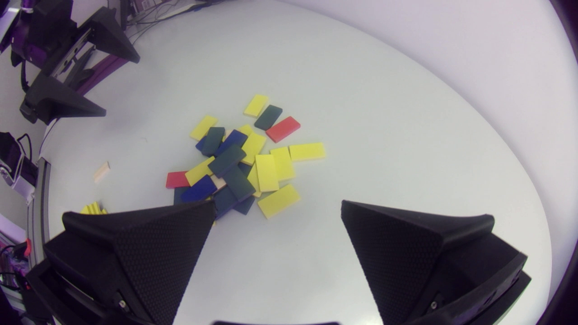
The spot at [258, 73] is 0.000m above the table.
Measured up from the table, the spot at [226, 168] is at 0.021m.
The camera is 0.211m above the table.
